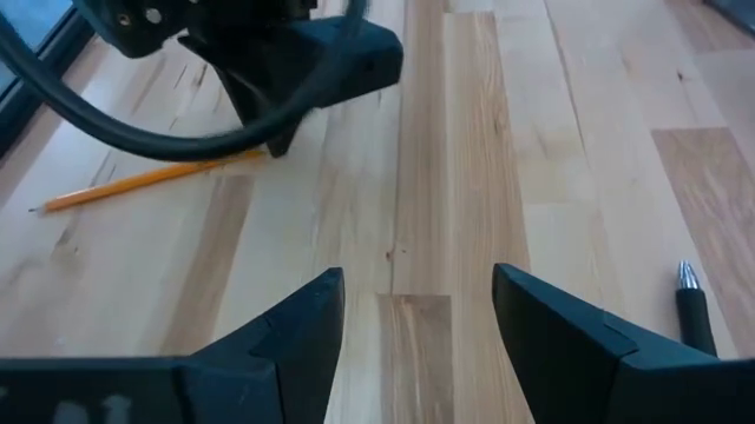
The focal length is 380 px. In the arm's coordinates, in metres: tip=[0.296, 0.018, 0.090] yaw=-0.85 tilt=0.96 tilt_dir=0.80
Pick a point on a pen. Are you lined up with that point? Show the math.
Pen: at (690, 295)
Where the gripper would land if it went straight down: (424, 366)
Error right in the picture ≈ 0.131 m
Error up in the picture ≈ 0.028 m
Picture right, in the arm's axes = (cos(yaw), sin(yaw)) = (cos(-0.85), sin(-0.85)) = (0.660, -0.751)
Picture up, in the arm's axes = (-sin(yaw), cos(yaw)) = (0.751, 0.660)
Move = error right × picture right + error up × picture up = 0.131 × (0.660, -0.751) + 0.028 × (0.751, 0.660) = (0.107, -0.080) m
New position = tip + move = (0.296, 0.018) + (0.107, -0.080) = (0.403, -0.062) m
Length of the move = √(0.107² + (-0.080)²) = 0.134 m
Lined up (within 0.02 m)? 0.134 ≥ 0.02, so no
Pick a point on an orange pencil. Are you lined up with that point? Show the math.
Orange pencil: at (145, 178)
Where the gripper would land if it went straight down: (424, 366)
Error right in the picture ≈ -0.191 m
Error up in the picture ≈ 0.130 m
Picture right, in the arm's axes = (cos(yaw), sin(yaw)) = (cos(-0.85), sin(-0.85)) = (0.660, -0.751)
Picture up, in the arm's axes = (-sin(yaw), cos(yaw)) = (0.751, 0.660)
Move = error right × picture right + error up × picture up = -0.191 × (0.660, -0.751) + 0.130 × (0.751, 0.660) = (-0.028, 0.229) m
New position = tip + move = (0.296, 0.018) + (-0.028, 0.229) = (0.268, 0.247) m
Length of the move = √((-0.028)² + 0.229²) = 0.231 m
Lined up (within 0.02 m)? 0.231 ≥ 0.02, so no
